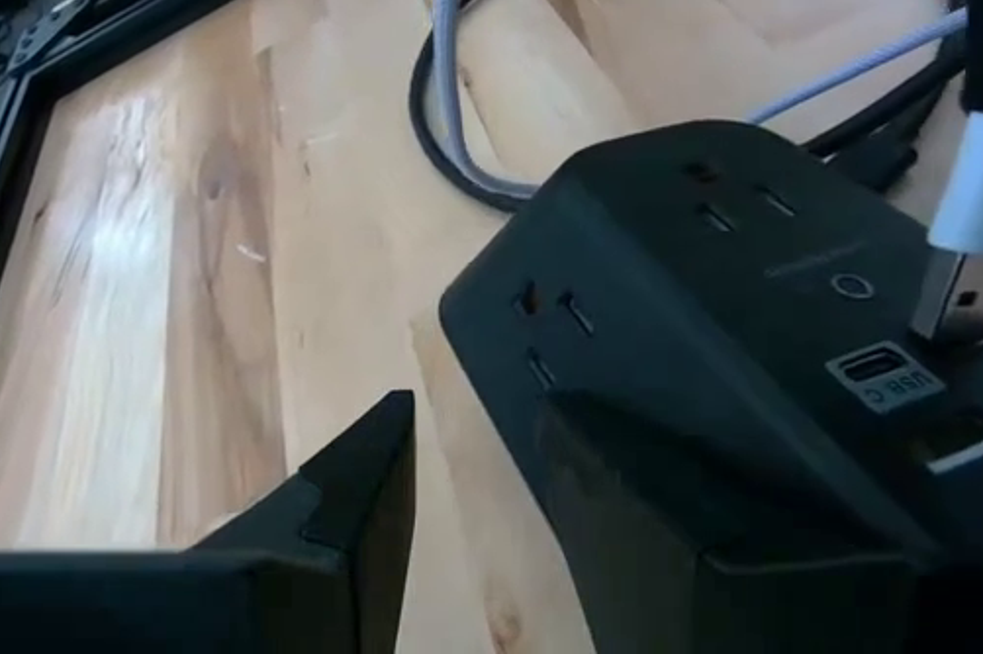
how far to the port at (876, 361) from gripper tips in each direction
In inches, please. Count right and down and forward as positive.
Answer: [2.0, -0.8, -0.8]
